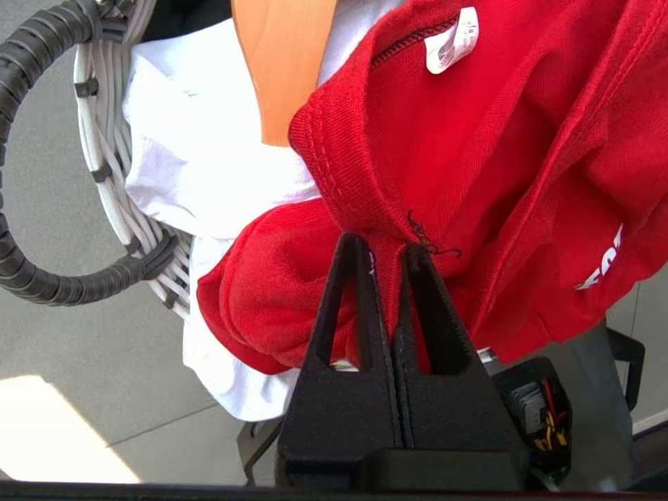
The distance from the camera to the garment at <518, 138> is 182 mm.
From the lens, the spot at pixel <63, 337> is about 589 mm away.
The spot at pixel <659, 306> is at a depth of 895 mm.
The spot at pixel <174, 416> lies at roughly 719 mm from the camera.
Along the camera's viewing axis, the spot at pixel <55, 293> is 174 mm out.
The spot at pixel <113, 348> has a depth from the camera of 621 mm.
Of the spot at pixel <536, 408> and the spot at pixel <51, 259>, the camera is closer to the spot at pixel <51, 259>.
